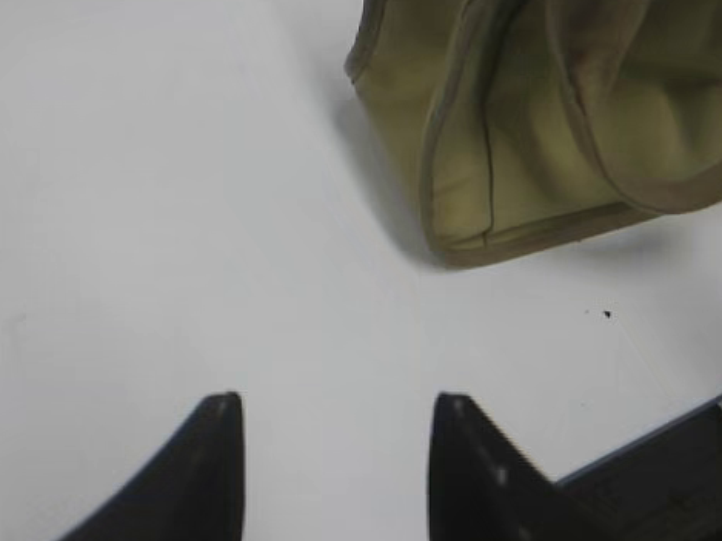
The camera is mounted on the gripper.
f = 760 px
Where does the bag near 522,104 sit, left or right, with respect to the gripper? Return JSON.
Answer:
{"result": "right"}
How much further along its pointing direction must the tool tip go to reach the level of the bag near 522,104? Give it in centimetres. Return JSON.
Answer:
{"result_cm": 26.4}
